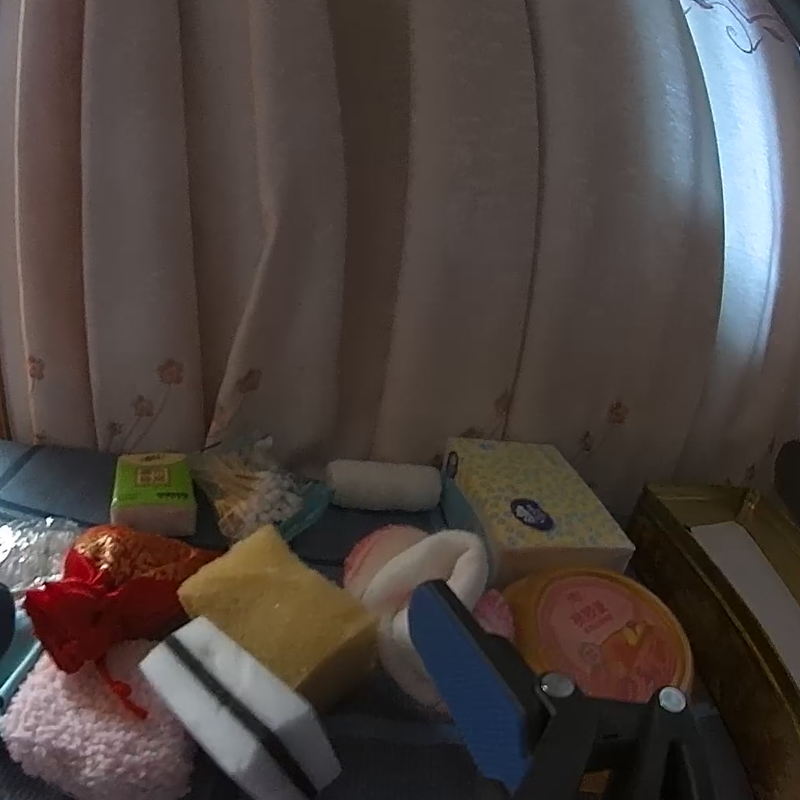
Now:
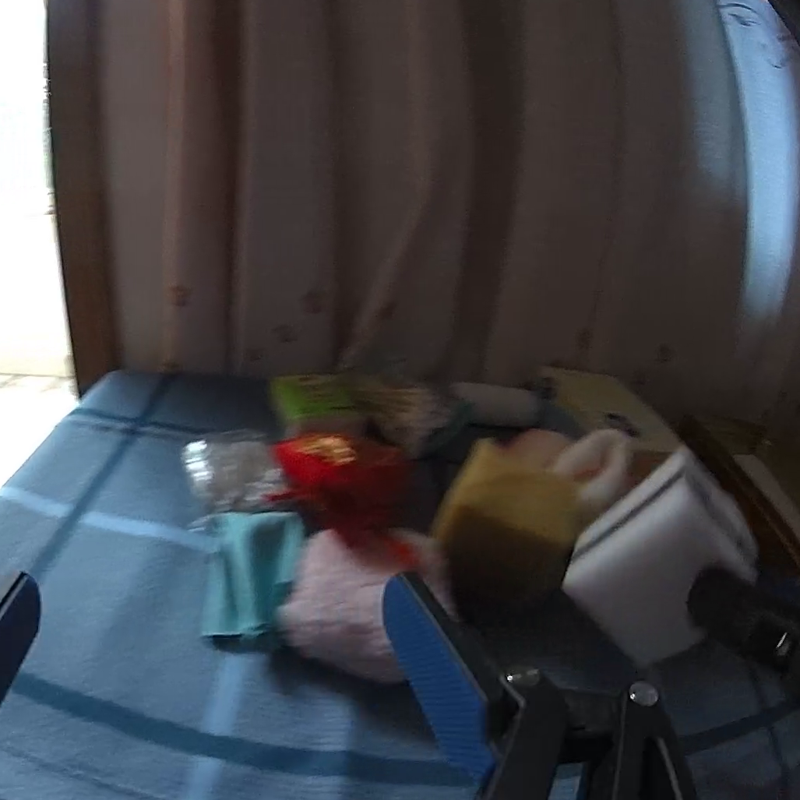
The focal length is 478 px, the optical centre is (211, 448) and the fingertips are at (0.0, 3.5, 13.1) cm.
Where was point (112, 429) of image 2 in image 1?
out of view
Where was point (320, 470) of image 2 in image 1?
[84, 575]
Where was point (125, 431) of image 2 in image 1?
out of view
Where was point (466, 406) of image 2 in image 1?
[328, 491]
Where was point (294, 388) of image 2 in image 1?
[130, 469]
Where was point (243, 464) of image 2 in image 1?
[35, 558]
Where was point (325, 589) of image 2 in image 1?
[38, 706]
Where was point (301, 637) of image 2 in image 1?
[13, 752]
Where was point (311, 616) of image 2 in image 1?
[17, 733]
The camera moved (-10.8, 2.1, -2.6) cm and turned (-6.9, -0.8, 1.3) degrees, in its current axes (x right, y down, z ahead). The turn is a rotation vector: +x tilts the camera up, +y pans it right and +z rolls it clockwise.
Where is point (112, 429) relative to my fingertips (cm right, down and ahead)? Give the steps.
In image 1: out of view, so can't triangulate
Estimated depth: about 34.2 cm
Right of the camera = (x - centre x) * depth / focal length = (112 - 211) * 34.2 / 478 = -7.1 cm
Down from the camera = (y - centre y) * depth / focal length = (429 - 448) * 34.2 / 478 = -1.4 cm
Offset = (right, down, depth) - fingertips = (-7.1, -1.4, 34.2) - (0.0, 3.5, 13.1) = (-7.1, -4.9, 21.1) cm
Is that point where the fingertips would close? no
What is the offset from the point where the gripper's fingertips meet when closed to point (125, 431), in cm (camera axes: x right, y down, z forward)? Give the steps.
In image 1: out of view, so can't triangulate
Estimated depth: about 34.0 cm
Right of the camera = (x - centre x) * depth / focal length = (125 - 211) * 34.0 / 478 = -6.1 cm
Down from the camera = (y - centre y) * depth / focal length = (431 - 448) * 34.0 / 478 = -1.2 cm
Offset = (right, down, depth) - fingertips = (-6.1, -1.2, 34.0) - (0.0, 3.5, 13.1) = (-6.1, -4.7, 20.9) cm
Is that point where the fingertips would close? no
